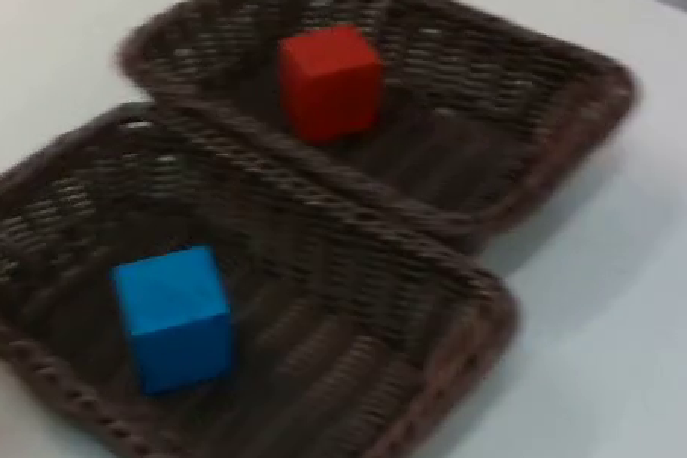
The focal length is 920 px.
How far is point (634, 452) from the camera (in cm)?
45.6
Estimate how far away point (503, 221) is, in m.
0.47
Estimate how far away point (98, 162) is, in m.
0.56
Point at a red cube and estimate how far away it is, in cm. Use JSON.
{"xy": [330, 79], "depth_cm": 57.0}
